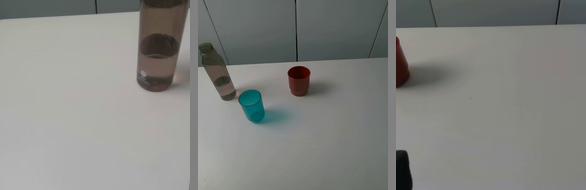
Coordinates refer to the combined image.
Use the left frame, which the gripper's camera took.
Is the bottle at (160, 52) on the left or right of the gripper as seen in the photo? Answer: right
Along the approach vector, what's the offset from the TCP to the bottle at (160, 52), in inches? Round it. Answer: 11 inches
